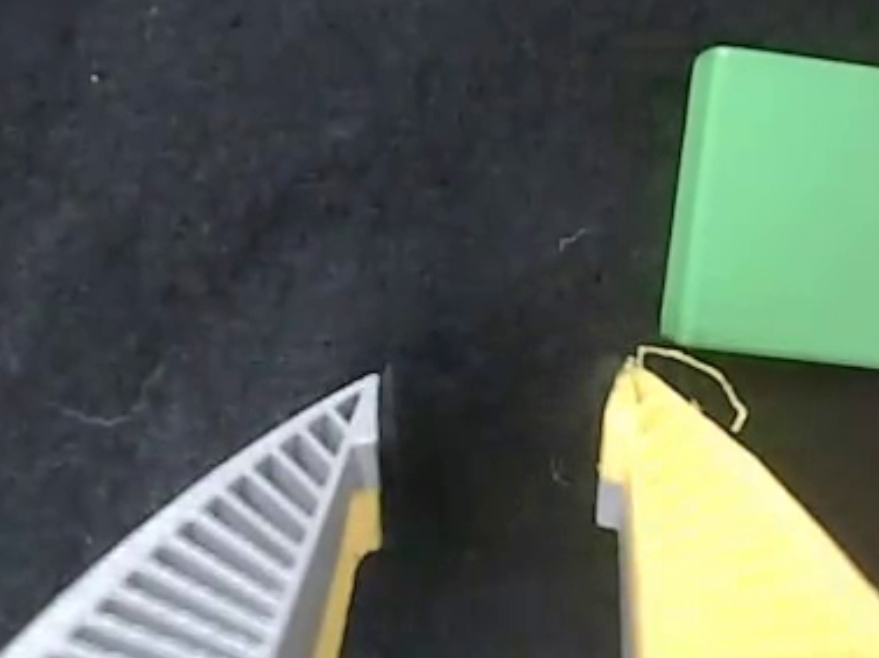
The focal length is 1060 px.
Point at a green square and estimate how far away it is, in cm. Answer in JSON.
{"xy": [835, 178], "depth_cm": 12.2}
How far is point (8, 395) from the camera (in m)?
0.126
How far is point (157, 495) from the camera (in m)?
0.128
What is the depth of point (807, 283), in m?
0.122
